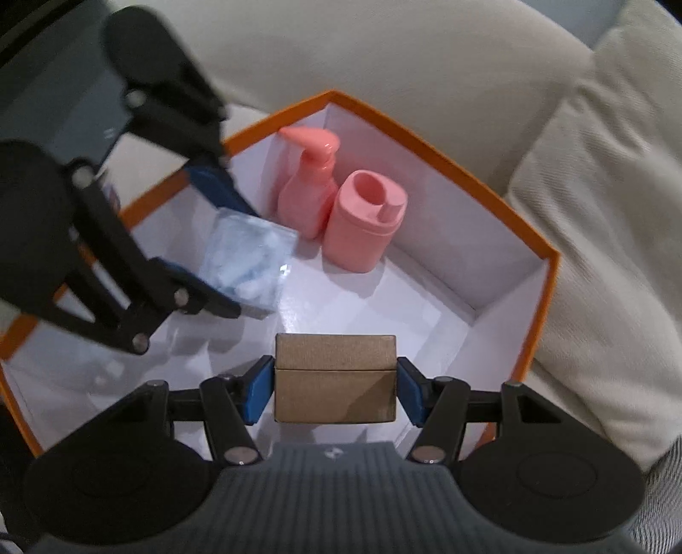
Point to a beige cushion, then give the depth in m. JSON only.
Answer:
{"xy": [605, 204], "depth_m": 0.185}

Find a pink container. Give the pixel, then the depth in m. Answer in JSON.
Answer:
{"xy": [365, 222], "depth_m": 0.217}

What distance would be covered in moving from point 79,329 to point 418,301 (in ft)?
0.826

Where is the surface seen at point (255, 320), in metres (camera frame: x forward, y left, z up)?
(0.239, 0.067, -0.025)

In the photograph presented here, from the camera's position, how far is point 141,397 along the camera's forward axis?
75mm

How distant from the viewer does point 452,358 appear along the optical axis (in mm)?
261

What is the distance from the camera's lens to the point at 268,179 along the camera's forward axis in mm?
234

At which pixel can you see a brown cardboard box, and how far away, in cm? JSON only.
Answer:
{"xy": [335, 376], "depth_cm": 12.4}

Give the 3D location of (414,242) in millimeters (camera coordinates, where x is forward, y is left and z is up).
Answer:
(281, -64, 41)

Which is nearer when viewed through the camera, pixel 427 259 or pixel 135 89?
pixel 135 89

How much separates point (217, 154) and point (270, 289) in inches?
2.91

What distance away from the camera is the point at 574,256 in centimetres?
21.1

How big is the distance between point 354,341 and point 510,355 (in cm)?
10.9

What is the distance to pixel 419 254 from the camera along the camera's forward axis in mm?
286

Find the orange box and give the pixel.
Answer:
(423, 147)

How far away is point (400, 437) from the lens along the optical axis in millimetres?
206

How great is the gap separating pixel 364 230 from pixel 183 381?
0.170 meters

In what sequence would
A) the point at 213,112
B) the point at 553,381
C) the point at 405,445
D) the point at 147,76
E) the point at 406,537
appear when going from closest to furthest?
the point at 406,537
the point at 147,76
the point at 213,112
the point at 405,445
the point at 553,381

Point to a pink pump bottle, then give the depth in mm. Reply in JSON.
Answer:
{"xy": [308, 183], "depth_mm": 220}

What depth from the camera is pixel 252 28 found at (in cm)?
31.1

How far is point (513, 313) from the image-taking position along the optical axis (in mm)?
207

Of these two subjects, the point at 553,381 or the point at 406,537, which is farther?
the point at 553,381
